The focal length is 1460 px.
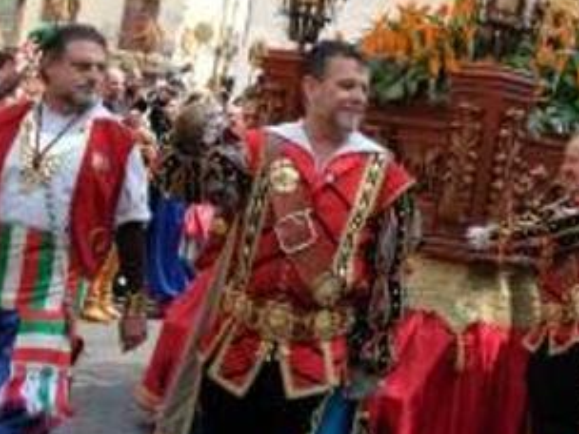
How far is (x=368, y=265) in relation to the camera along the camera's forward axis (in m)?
4.95

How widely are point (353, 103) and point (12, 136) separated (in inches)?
60.3

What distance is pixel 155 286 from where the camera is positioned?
1434 cm

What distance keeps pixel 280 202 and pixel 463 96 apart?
294 centimetres

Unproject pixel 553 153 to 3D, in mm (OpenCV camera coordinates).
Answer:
(1387, -334, 7583)

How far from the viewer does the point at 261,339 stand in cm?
482

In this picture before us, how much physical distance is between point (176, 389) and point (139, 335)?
40 centimetres

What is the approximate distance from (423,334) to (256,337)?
278 centimetres

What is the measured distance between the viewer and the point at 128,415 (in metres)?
9.19

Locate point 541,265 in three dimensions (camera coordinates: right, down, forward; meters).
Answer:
(1.22, 0.24, 6.99)

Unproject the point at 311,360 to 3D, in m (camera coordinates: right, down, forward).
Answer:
(0.08, 0.46, 4.77)

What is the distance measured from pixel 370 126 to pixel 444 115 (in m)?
0.44

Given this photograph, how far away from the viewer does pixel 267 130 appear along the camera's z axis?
5063mm

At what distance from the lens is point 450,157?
7.64m

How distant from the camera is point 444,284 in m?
7.60

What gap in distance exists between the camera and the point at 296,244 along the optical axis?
190 inches

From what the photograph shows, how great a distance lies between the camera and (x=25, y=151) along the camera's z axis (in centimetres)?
580
